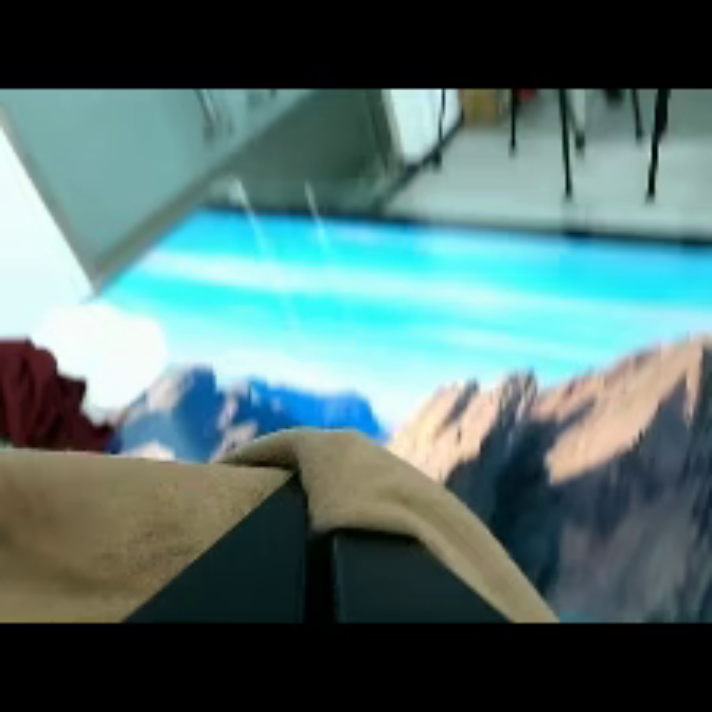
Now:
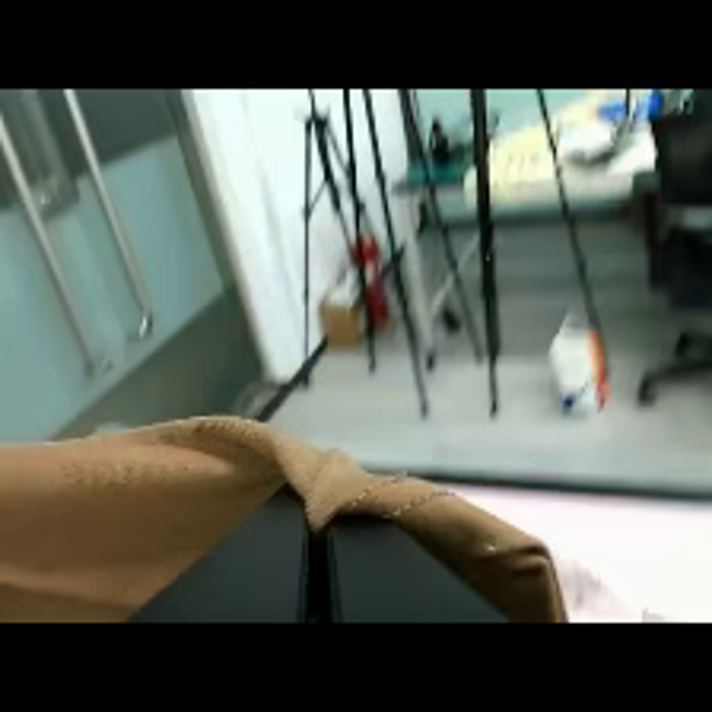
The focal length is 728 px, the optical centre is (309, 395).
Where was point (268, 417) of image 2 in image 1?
[391, 198]
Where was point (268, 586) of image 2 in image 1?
on the gripper
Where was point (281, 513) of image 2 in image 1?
on the gripper
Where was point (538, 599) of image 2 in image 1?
on the gripper
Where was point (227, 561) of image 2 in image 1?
on the gripper
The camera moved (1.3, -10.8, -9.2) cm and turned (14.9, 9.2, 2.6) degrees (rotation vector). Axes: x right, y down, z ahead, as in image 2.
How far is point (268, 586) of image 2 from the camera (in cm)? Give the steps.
Match in image 1: it moves with the camera, so can't triangulate
Depth by eye ≈ 11.0 cm
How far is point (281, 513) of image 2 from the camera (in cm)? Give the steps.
Match in image 1: it moves with the camera, so can't triangulate
Depth by eye ≈ 13.9 cm
